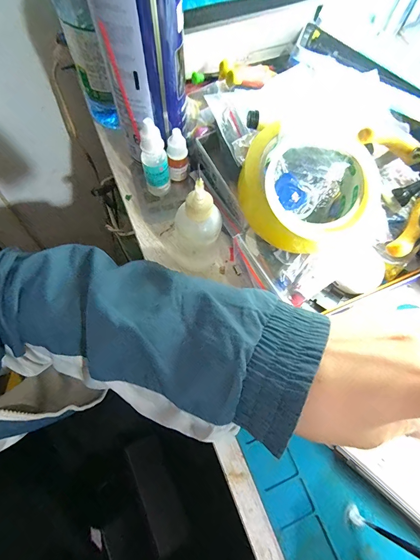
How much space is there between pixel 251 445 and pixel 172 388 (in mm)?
97

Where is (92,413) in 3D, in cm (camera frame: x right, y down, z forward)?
(-16.0, 18.2, 41.7)

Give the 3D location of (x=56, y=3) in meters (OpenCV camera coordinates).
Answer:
(-0.121, -0.218, 0.242)

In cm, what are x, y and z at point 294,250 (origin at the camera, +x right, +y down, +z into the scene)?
(6.9, -2.4, 25.1)

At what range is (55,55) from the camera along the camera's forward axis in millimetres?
364

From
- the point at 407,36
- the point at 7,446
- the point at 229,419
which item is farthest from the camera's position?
the point at 407,36

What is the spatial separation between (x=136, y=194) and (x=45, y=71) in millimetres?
241

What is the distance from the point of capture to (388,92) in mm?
278

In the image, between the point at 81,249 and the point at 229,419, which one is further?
the point at 81,249

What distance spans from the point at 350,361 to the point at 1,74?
0.513 m

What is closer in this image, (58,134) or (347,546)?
(347,546)

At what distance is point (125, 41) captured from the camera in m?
0.208

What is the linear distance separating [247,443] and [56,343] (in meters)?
0.162

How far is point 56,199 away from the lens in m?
0.595

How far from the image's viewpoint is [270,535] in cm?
20.8

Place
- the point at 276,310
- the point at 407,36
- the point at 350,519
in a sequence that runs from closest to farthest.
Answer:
the point at 276,310 < the point at 350,519 < the point at 407,36

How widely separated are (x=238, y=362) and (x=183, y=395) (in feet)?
0.121

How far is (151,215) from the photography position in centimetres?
29.5

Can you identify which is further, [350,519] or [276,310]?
[350,519]

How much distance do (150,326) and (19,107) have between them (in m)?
0.424

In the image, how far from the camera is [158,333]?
182mm

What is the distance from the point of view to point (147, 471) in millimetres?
403

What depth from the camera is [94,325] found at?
200mm
